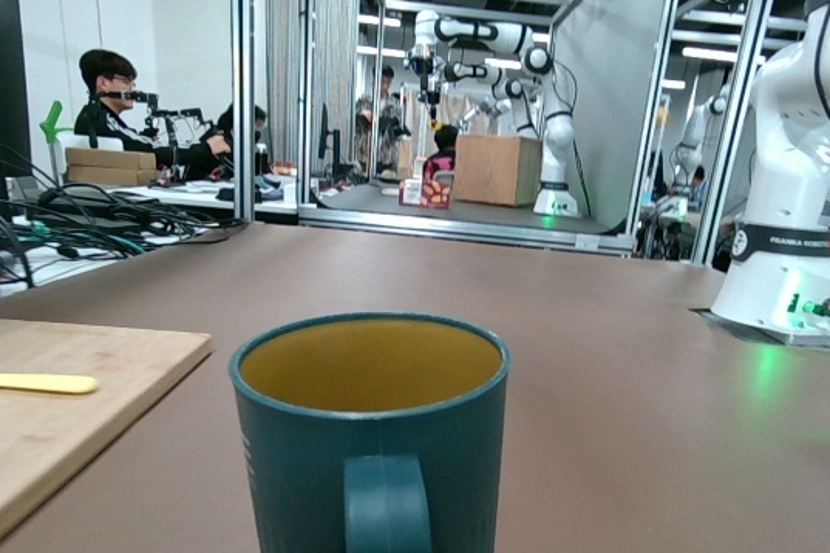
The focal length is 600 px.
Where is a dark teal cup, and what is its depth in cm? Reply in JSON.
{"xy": [405, 434], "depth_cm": 14.5}
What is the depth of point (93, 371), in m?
0.460
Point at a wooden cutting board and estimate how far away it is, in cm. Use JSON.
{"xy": [6, 444], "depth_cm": 34.5}
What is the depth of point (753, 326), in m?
0.850
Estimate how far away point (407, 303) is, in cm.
84.5
